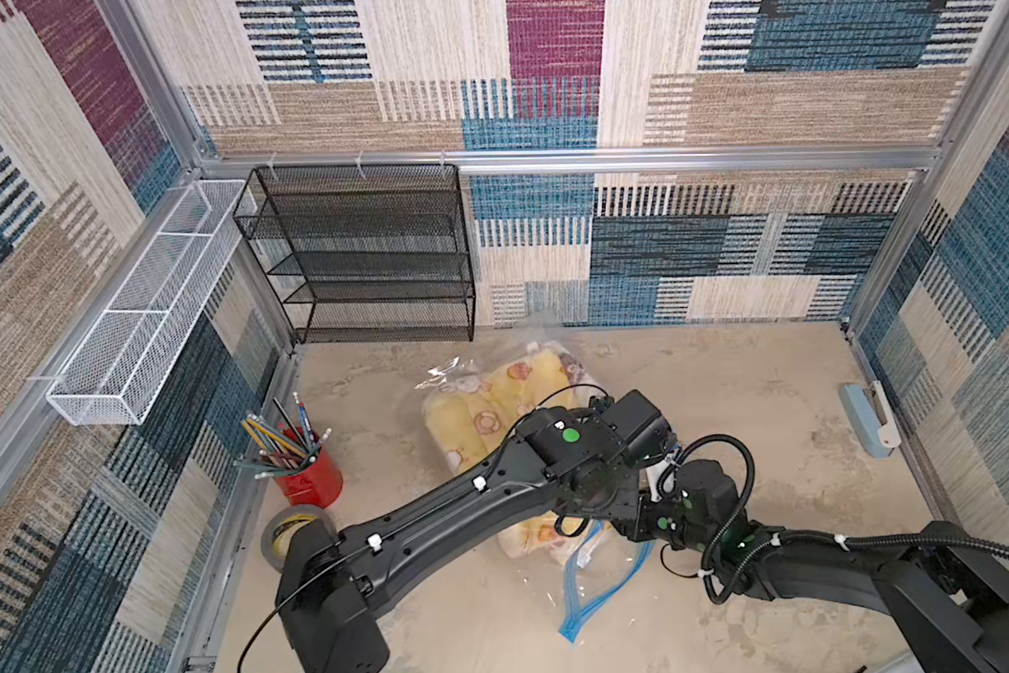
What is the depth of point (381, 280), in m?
1.167
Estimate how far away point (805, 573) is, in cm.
59.4
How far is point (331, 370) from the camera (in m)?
1.188
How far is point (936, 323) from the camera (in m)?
1.009
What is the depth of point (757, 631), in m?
0.851
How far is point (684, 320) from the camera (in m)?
1.259
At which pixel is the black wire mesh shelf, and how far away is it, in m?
(344, 248), 1.115 m
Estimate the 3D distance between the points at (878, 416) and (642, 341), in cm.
45.1
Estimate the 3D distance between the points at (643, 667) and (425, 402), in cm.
55.9
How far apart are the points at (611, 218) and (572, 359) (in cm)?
26.6
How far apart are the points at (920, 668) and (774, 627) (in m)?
0.388
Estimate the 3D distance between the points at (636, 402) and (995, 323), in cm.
64.2
